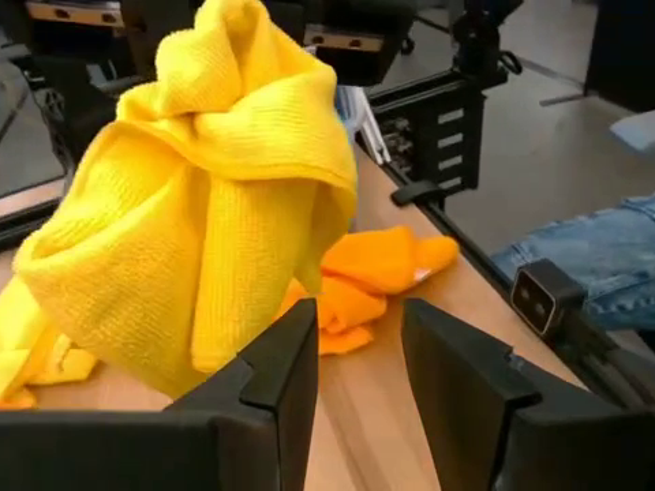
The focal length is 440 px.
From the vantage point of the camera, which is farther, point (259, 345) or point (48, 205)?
point (48, 205)

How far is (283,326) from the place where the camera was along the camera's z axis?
0.288ft

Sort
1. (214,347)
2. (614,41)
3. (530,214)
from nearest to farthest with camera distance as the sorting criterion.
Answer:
1. (214,347)
2. (530,214)
3. (614,41)

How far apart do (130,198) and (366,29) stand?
0.524 ft

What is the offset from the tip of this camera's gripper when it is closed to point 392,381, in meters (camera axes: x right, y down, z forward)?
(0.045, 0.092, 0.256)

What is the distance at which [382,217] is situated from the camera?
0.527m

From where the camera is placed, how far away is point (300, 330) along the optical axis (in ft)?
0.282

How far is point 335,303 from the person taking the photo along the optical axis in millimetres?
365

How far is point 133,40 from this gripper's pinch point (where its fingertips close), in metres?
0.171

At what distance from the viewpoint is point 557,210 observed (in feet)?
5.711

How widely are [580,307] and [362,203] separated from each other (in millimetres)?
280

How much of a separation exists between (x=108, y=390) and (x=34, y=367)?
76 millimetres

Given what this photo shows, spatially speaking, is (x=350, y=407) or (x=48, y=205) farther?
(x=48, y=205)

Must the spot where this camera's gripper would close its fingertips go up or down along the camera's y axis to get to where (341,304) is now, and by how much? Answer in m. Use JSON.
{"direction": "down", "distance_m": 0.029}

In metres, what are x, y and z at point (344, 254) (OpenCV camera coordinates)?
(0.015, 0.008, 0.406)

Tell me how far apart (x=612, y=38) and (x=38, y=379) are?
2.566m

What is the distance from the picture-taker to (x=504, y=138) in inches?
87.03

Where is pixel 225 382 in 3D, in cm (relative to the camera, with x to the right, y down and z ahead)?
(-1.5, 2.1, 6.6)

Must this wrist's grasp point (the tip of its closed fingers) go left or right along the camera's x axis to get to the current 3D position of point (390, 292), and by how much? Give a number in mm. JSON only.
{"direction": "right", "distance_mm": 47}

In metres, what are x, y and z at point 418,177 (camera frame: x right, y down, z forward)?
(0.156, -0.117, 0.771)

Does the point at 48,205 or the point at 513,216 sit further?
the point at 513,216

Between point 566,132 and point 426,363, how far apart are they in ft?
7.955

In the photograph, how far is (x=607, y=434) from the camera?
0.134ft

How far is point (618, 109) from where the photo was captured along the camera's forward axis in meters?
2.230

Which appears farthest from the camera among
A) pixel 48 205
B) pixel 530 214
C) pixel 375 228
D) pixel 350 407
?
pixel 530 214

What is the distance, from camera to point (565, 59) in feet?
9.141

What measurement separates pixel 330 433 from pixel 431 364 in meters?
0.283
